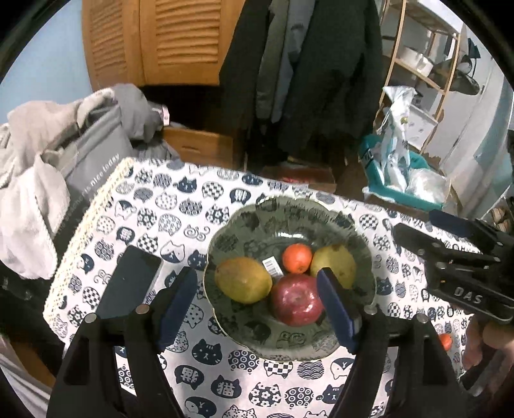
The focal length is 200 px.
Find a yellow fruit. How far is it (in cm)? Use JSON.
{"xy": [243, 279], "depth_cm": 22.5}
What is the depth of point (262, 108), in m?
0.495
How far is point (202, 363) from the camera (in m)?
0.203
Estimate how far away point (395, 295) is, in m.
0.262
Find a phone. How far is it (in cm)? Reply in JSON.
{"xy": [138, 269], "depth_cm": 26.3}
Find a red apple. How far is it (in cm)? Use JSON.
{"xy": [297, 305], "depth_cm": 21.6}
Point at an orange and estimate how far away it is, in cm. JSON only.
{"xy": [297, 257], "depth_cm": 26.8}
